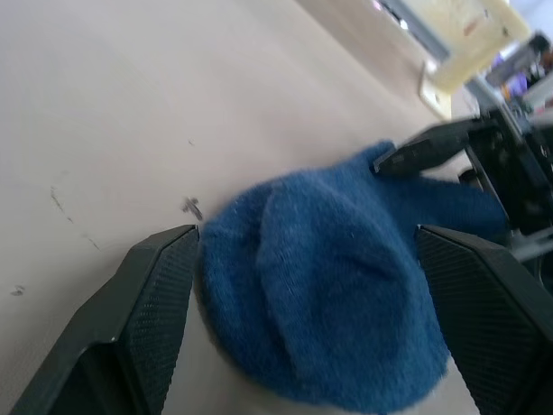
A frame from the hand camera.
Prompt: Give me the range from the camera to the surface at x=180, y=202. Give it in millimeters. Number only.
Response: 117

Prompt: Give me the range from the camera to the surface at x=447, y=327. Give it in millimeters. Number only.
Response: 89

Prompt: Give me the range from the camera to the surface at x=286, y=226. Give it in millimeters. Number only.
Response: 106

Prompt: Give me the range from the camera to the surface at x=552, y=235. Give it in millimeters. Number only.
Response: 172

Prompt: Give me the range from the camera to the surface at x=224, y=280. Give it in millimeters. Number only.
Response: 104

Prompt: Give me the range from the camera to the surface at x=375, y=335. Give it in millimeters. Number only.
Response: 98

